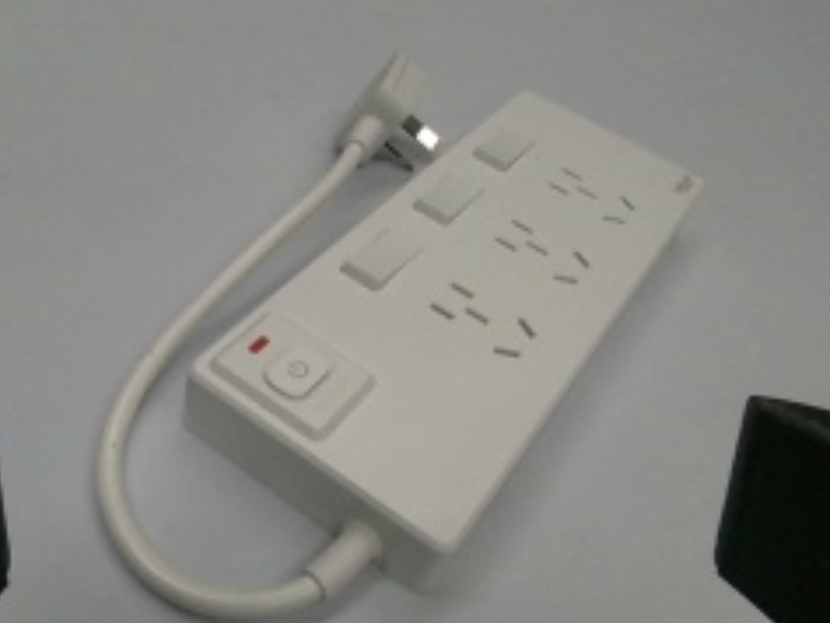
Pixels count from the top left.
(1) If the power strip at (379, 386) marks the destination, how far should the plug at (386, 131) travel left/right, up/down and forward/back as the camera sees it? In centimetres, please. Use signs: + is right and up and forward. Answer in JSON.
Solution: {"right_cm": -1.0, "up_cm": -10.3, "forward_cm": -8.3}
(2) Is the power strip less broad than 4 cm? Answer in JSON.
Solution: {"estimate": false}
